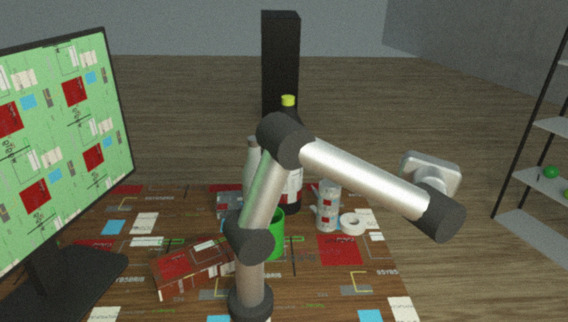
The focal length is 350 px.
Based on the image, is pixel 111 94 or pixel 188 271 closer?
pixel 188 271

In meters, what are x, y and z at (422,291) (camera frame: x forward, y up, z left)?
(1.494, -0.557, -0.594)

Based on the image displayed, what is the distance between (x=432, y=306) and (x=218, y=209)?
41.57 inches

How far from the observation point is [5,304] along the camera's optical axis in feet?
2.160

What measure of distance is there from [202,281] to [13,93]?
0.467m

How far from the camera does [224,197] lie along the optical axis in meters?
0.936

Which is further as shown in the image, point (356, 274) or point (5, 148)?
point (356, 274)

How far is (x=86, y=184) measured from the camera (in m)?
0.716

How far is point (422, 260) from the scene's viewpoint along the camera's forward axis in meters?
1.648

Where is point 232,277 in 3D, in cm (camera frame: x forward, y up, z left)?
(74.0, -24.6, 10.9)

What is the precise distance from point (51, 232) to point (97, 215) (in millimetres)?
265

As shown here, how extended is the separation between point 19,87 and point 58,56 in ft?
0.307

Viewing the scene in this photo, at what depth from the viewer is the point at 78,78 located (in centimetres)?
65.7

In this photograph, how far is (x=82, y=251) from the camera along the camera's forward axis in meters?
0.780

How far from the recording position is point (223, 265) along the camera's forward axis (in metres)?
0.729

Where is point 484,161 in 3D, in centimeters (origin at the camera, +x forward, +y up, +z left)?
(248.9, -0.2, -143.0)

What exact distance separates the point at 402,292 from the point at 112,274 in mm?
603

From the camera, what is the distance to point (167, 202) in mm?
960

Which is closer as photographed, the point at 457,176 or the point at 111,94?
the point at 457,176

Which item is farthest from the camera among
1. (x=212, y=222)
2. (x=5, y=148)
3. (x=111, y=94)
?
(x=212, y=222)

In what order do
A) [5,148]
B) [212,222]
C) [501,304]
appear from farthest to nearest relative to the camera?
[501,304], [212,222], [5,148]

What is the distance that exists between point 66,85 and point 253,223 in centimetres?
42.7

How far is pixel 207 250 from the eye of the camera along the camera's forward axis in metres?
0.754
